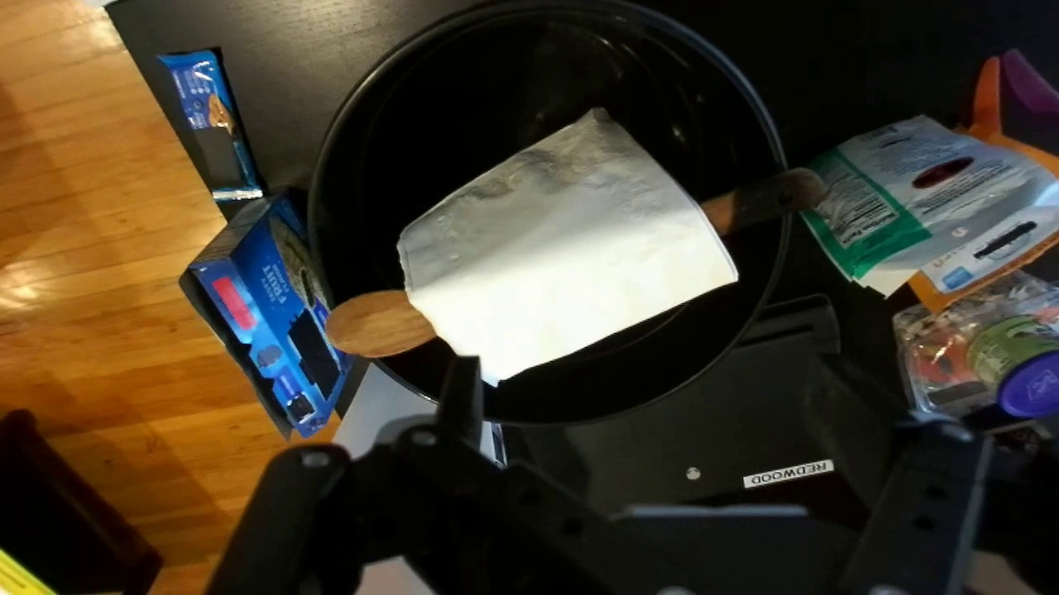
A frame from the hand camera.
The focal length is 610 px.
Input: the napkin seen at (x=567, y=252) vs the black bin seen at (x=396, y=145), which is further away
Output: The black bin is the farther one.
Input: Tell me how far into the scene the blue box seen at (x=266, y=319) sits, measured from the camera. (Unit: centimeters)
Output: Somewhere near 55 cm.
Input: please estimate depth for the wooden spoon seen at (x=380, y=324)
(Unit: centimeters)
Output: Roughly 37 cm.
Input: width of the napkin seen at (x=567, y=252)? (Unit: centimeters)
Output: Somewhere near 16 cm.
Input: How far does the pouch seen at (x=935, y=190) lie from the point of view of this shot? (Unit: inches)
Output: Maybe 19 in.
